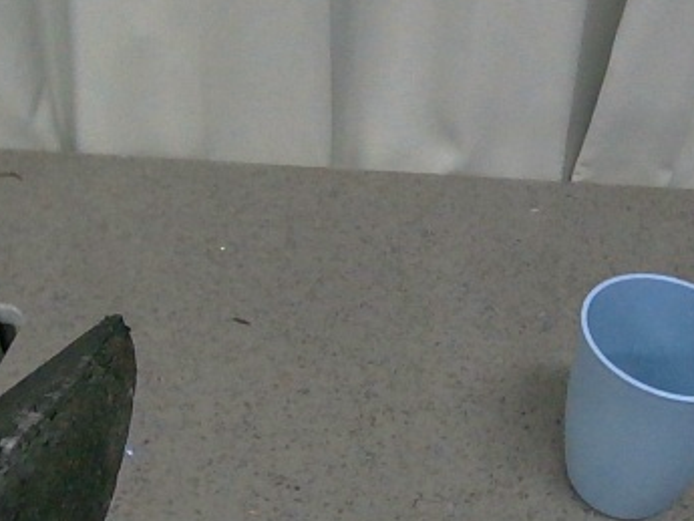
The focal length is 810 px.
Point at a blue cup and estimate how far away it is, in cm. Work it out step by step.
Position in the image: (668, 357)
Edge pixels: (639, 517), (681, 279)
Size in the image = sqrt((681 - 639)^2 + (517 - 279)^2) = 242 px
Actual size ≈ 11.7 cm
Depth = focal length * actual size / size in the image = 810 * 11.7 / 242 = 39.2 cm
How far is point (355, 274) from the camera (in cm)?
54.3
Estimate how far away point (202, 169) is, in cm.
64.0
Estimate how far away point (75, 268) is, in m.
0.53
